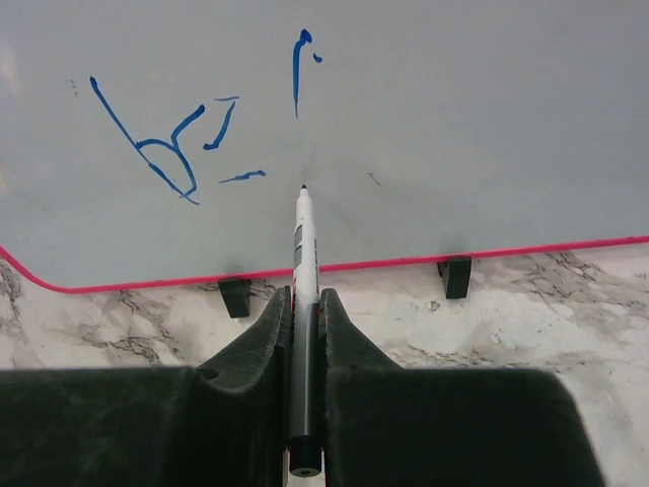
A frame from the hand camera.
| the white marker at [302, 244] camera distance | 16.5 cm |
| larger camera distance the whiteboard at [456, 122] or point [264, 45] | The whiteboard at [456, 122] |
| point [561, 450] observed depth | 3.1 cm |
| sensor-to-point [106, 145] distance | 19.3 cm |
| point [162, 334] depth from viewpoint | 27.4 cm |
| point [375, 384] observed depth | 3.5 cm |
